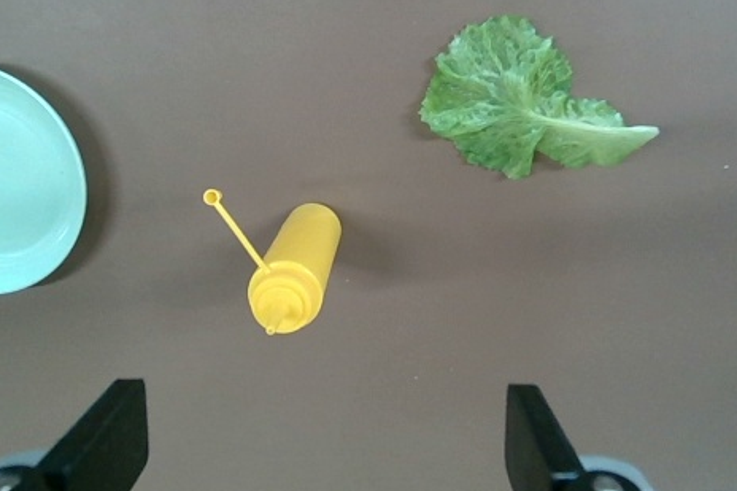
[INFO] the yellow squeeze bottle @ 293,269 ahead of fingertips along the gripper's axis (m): 0.220
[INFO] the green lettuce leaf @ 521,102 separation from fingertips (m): 0.354
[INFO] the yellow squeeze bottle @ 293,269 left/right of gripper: left
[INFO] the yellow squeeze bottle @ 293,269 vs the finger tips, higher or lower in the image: higher
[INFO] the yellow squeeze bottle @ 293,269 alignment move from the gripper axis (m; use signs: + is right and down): -0.037, 0.025
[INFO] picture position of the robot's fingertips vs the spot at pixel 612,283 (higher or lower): lower
